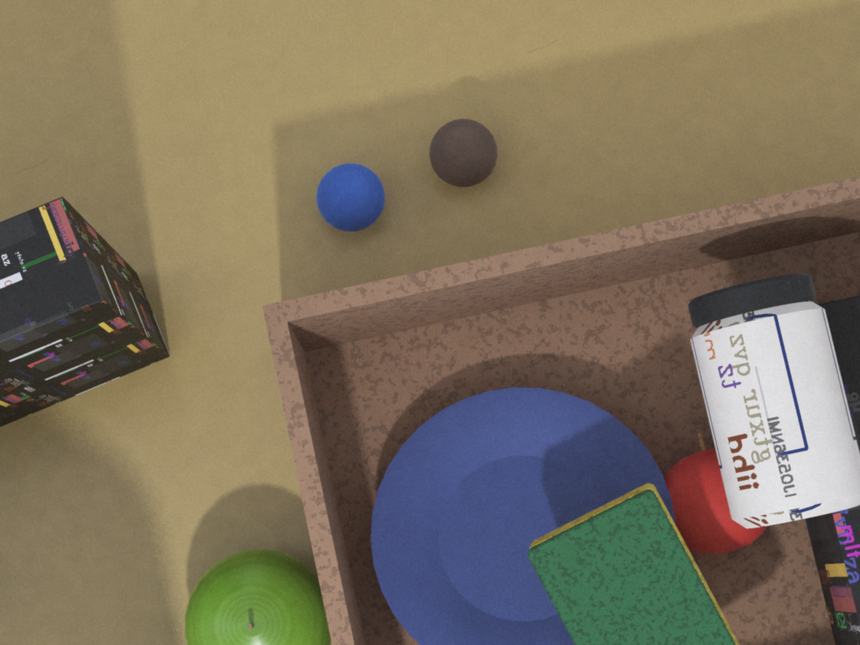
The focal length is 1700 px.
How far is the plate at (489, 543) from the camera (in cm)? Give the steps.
Physical size ≈ 16.5 cm
Endpoints: (411, 636), (602, 409)
Apparent size = √((602 - 411)² + (636 - 409)²) = 297 px
Distance = focal length · physical size / apparent size = 1700 · 16.5 / 297 = 94.4 cm
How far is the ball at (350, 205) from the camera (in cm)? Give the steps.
Physical size ≈ 3.9 cm
Endpoints: (350, 163), (350, 231)
Apparent size = 231 - 163 = 68 px
Distance = focal length · physical size / apparent size = 1700 · 3.9 / 68 = 97.5 cm
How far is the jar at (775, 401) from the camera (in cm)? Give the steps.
Physical size ≈ 12.1 cm
Endpoints: (748, 282), (803, 518)
Apparent size = √((803 - 748)² + (518 - 282)²) = 242 px
Distance = focal length · physical size / apparent size = 1700 · 12.1 / 242 = 85.0 cm
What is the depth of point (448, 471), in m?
0.954
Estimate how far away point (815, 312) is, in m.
0.866
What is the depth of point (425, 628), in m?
0.915
